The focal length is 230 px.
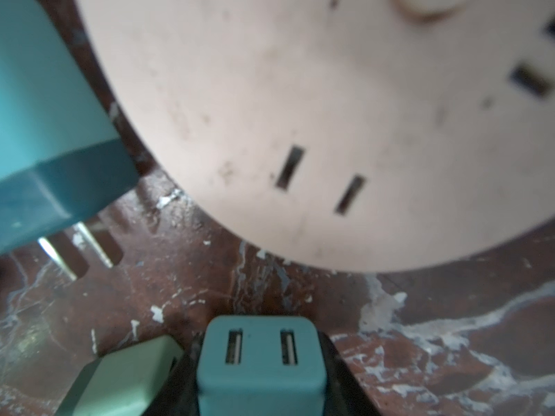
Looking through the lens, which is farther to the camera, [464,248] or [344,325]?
[344,325]

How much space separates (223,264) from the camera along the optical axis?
0.282ft

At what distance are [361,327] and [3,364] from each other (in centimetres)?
16.9

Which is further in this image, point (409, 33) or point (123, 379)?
point (123, 379)

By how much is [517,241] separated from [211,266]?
110mm

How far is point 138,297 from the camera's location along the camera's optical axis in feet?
0.295

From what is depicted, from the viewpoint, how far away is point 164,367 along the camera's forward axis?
0.087 metres

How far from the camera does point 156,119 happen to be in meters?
0.038

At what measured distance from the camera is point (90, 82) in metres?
0.058

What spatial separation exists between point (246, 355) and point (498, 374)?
0.131 meters

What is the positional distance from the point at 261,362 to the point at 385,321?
59 millimetres

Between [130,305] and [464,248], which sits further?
[130,305]

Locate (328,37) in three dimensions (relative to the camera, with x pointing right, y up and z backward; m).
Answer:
(0.007, 0.023, -0.035)

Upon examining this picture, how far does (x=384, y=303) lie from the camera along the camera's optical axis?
9.9cm

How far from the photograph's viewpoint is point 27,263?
0.080m

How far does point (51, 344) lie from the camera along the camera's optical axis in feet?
0.320

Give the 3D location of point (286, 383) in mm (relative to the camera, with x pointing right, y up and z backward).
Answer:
(2, -48, -69)
